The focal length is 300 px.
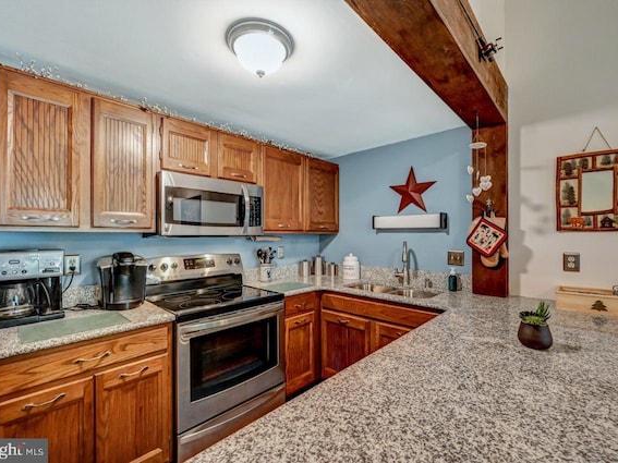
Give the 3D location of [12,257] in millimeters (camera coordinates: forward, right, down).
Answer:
(1613, -1543, 137)

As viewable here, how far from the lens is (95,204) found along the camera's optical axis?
1807 millimetres

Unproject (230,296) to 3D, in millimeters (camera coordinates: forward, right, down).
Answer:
(2251, -585, 492)

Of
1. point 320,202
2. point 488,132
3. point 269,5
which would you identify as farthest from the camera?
point 320,202

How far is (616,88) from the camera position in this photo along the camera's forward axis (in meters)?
1.70

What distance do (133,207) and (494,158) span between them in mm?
2537

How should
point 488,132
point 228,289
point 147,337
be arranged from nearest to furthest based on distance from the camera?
point 147,337
point 488,132
point 228,289

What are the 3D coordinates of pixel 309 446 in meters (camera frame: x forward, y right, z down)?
(0.63, 0.00, 0.46)

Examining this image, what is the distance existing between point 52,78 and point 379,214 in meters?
2.61

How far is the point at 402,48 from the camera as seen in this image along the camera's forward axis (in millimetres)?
1210

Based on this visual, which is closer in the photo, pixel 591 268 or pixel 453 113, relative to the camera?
pixel 591 268

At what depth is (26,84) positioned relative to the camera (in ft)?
5.25

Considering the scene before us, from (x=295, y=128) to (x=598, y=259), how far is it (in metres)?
2.34

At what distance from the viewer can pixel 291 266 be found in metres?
3.25

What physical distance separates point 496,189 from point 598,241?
2.19 ft

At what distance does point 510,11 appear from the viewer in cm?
208

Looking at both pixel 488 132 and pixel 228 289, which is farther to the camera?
pixel 228 289

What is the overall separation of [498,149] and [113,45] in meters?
2.44

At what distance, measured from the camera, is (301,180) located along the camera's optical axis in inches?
118

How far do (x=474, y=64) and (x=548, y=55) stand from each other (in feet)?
3.50

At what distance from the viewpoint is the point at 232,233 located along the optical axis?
2415mm

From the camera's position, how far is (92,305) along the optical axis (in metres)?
1.96

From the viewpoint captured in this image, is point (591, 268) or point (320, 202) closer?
point (591, 268)
